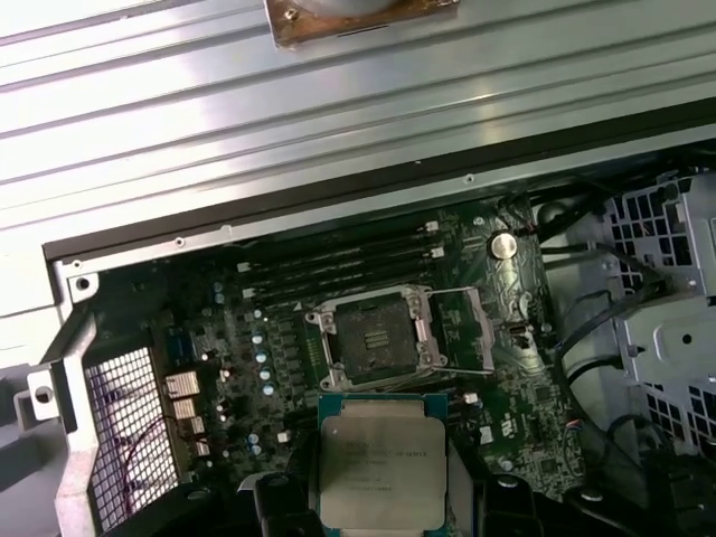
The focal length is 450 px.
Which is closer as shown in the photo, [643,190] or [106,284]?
[106,284]

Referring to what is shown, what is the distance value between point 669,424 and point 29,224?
0.55 meters

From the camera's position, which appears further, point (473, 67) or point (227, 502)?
point (473, 67)

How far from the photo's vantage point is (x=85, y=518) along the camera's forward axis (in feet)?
0.68

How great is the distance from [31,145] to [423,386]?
39.0cm

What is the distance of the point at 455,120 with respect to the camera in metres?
0.37

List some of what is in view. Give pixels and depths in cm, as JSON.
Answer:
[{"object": "socket", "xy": [375, 337], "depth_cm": 35.4}]

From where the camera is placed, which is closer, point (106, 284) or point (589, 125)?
point (589, 125)

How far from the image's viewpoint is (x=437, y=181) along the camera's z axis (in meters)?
0.20

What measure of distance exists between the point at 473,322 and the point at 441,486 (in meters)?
0.22

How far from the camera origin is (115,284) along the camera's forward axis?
0.24 meters

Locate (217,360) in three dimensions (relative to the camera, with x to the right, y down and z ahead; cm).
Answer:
(-11.2, 7.0, 35.7)

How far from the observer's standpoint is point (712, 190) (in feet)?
0.89

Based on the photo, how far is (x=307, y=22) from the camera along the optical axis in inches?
14.38

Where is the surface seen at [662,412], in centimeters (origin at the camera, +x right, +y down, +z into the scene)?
(23.9, 10.7, 34.2)

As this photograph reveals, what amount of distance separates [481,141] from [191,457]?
346 millimetres

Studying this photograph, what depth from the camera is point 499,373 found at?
1.164 feet

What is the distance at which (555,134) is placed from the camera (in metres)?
0.20
